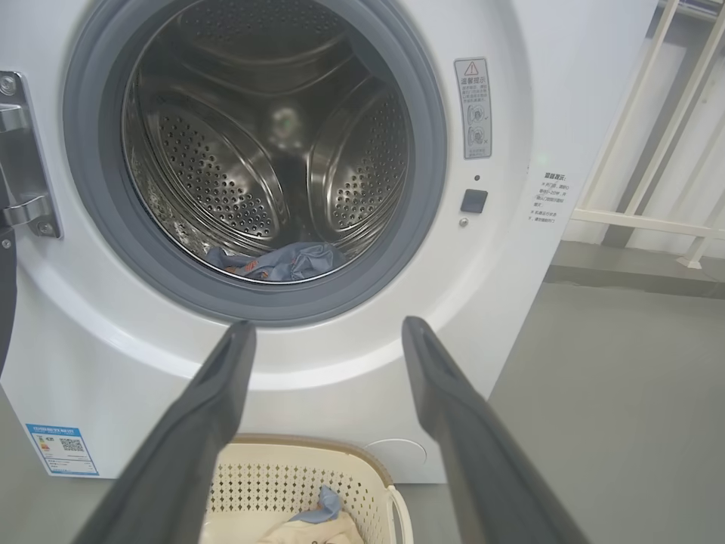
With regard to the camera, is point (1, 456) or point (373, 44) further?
point (1, 456)

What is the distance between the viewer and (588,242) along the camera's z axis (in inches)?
58.47

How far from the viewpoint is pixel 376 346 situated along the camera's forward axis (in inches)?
16.78

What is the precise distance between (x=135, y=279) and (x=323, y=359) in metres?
0.21

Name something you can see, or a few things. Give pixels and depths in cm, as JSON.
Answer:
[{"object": "steel drum", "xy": [279, 143], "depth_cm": 60.6}]

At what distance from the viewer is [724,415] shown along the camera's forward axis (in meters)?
0.81

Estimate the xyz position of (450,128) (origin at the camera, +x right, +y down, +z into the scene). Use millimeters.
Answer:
(74, -121, 316)

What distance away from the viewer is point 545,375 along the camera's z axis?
2.759 ft

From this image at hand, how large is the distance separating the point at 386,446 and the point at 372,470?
0.168ft

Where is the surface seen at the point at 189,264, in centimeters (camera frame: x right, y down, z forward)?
(-19.0, -0.7, 40.1)

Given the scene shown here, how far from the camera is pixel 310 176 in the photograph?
2.092 feet

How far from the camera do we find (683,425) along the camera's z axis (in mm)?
765

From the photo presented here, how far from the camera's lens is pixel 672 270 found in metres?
1.39

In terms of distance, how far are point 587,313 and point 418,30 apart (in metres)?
1.08

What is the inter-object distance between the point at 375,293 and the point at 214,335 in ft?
0.59

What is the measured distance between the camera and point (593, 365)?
90.3 centimetres

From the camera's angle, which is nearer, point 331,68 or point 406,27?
point 406,27

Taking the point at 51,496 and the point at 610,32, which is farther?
the point at 51,496
